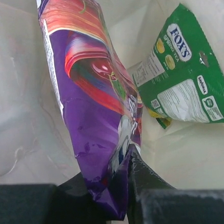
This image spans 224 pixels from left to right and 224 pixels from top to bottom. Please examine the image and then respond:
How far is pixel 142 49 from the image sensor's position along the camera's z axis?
31.3cm

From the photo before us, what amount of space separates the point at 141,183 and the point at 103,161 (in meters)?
0.02

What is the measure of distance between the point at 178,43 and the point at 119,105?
164 millimetres

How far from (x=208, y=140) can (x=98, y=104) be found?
0.20 meters

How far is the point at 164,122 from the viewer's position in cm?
30.5

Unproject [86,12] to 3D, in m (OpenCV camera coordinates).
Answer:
(-0.014, -0.056, 0.114)

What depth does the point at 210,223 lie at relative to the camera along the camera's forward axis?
0.03 meters

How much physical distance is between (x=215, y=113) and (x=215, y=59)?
2.36 inches

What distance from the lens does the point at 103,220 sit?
0.08m

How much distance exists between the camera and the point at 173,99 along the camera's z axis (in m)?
0.26

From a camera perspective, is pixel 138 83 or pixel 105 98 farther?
pixel 138 83

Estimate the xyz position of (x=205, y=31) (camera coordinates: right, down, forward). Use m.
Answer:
(0.092, -0.080, 0.188)

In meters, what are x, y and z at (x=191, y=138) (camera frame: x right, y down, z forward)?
(0.108, 0.037, 0.264)

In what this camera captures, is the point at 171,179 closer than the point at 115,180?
No

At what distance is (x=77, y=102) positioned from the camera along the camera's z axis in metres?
0.08

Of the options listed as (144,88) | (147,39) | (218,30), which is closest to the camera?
(218,30)

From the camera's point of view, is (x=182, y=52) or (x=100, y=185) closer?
(x=100, y=185)

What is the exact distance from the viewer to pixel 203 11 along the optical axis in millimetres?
172

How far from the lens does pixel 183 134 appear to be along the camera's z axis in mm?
287

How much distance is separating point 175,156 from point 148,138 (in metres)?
0.08

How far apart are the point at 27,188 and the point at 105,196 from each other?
1.82 inches

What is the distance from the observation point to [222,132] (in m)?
0.23

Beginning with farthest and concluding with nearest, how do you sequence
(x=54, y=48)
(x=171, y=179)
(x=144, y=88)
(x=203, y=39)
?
(x=144, y=88), (x=171, y=179), (x=203, y=39), (x=54, y=48)
